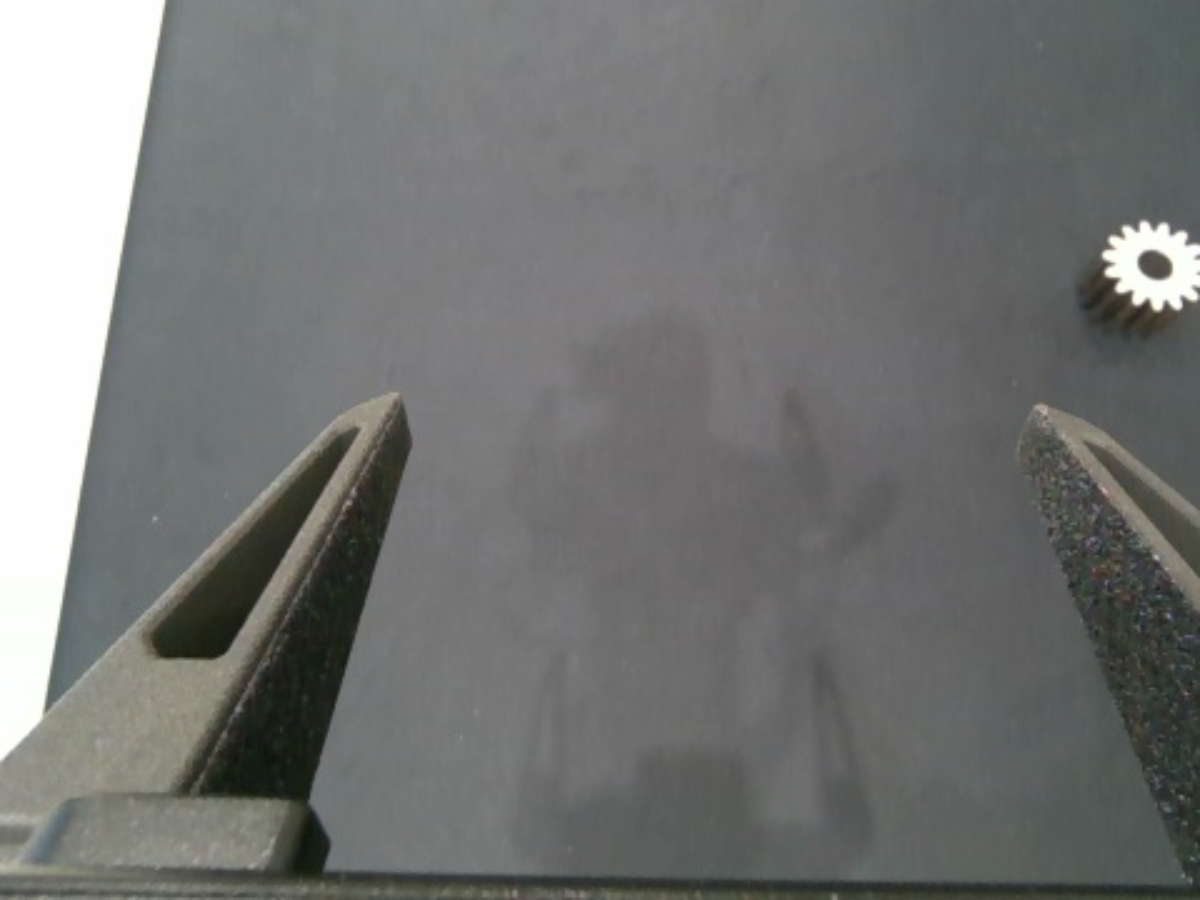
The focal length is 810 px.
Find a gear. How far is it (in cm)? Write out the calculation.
Pixel: (1143, 286)
Edge pixels: (1126, 323), (1175, 230)
Apparent size = √((1175 - 1126)² + (323 - 230)²) = 105 px
Real size ≈ 4.4 cm
Depth = focal length · real size / apparent size = 810 · 4.4 / 105 = 33.9 cm
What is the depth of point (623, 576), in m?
0.335
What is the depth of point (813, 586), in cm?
33.1
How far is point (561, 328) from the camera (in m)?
0.370
